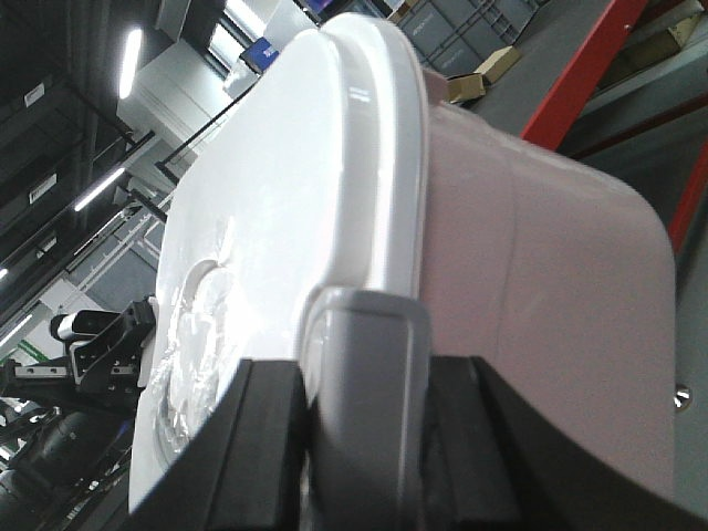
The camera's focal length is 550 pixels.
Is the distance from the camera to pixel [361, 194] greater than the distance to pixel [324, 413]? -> Yes
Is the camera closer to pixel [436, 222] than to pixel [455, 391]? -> No
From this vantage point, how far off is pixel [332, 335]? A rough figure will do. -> 4 inches
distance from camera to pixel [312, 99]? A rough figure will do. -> 6 inches
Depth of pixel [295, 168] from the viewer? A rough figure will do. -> 6 inches
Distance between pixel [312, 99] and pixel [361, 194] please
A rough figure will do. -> 2 inches
